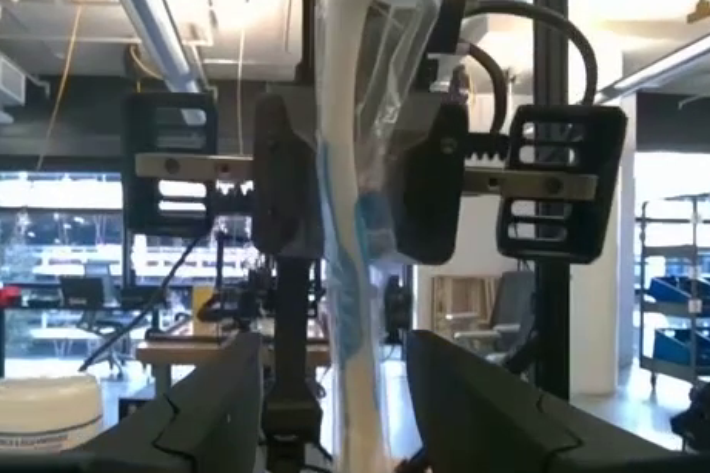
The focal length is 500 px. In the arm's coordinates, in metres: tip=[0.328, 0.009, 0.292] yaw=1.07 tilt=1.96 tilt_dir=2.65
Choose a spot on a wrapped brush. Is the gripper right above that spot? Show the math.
Wrapped brush: at (353, 291)
Going straight down, the gripper lands at: (341, 350)
Error right in the picture: about 0.002 m
Error up in the picture: about -0.001 m
Picture right, in the arm's axes = (cos(yaw), sin(yaw)) = (cos(1.07), sin(1.07)) = (0.480, 0.877)
Picture up, in the arm's axes = (-sin(yaw), cos(yaw)) = (-0.877, 0.480)
Move = error right * picture right + error up * picture up = 0.002 * (0.480, 0.877) + (-0.001) * (-0.877, 0.480) = (0.002, 0.001) m
Target = tip + move = (0.328, 0.009) + (0.002, 0.001) = (0.330, 0.010) m
Distance to move = sqrt(0.002^2 + 0.001^2) = 0.002 m
Lined up (within 0.02 m)? 0.002 < 0.02, so yes
